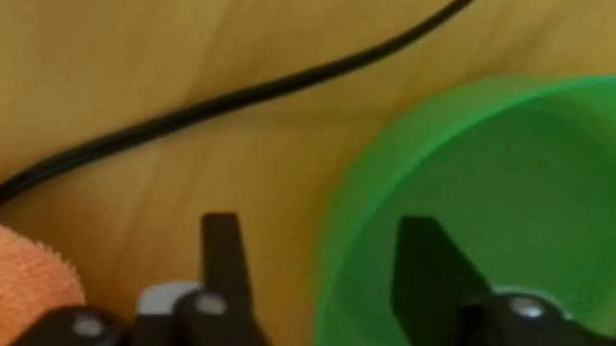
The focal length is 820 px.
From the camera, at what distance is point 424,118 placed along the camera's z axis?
0.705 ft

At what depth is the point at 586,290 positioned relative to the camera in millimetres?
257

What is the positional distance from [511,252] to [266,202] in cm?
7.3

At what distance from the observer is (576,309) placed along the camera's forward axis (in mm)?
260

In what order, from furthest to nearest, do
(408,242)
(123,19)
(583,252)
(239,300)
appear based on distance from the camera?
(583,252) > (123,19) > (408,242) > (239,300)

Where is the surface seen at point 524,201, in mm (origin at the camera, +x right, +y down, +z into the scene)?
(59, 8, 241)

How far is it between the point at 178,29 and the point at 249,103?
0.087ft

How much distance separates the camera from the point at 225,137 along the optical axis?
0.22 m

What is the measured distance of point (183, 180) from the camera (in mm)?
218

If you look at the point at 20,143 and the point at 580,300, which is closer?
the point at 20,143

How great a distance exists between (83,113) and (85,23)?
0.02m

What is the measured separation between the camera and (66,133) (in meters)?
0.20

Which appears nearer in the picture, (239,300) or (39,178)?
(239,300)

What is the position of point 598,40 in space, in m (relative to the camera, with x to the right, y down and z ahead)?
(0.074, -0.034, 0.230)

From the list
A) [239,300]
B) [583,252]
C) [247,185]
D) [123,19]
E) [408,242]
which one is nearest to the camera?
[239,300]

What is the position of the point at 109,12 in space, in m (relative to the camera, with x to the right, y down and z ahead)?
(-0.049, -0.040, 0.197)

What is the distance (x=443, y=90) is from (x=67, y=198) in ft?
0.34

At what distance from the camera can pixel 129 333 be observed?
123mm

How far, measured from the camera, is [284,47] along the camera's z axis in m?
0.21

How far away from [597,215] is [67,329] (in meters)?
0.18

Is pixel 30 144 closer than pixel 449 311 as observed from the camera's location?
No

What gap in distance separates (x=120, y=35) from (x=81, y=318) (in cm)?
10.2

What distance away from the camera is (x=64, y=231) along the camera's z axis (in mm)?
215
